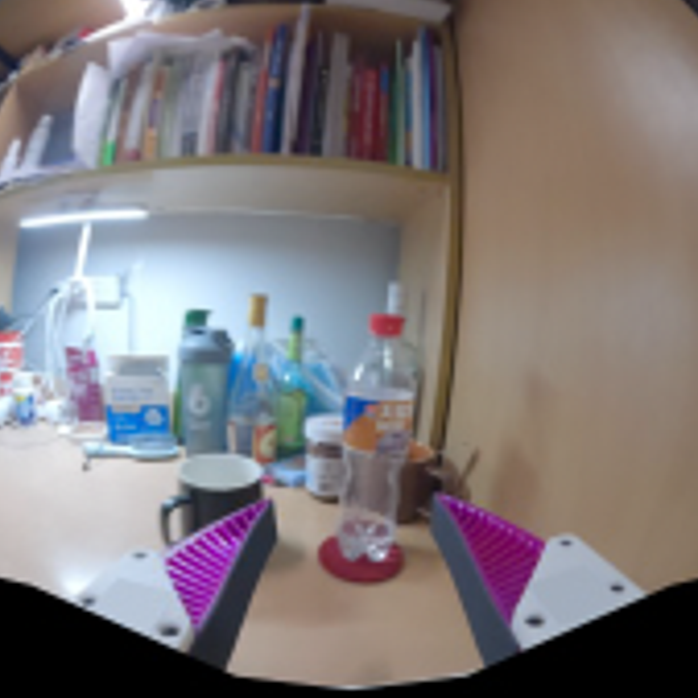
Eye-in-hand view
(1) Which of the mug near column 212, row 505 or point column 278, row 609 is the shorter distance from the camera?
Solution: point column 278, row 609
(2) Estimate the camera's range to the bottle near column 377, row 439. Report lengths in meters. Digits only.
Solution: 0.307
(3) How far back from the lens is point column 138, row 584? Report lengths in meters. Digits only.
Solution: 0.070
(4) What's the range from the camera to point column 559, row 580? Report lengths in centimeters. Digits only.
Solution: 6.8
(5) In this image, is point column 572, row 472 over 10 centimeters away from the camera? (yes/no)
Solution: yes
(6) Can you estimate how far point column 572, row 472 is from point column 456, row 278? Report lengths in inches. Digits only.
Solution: 12.4
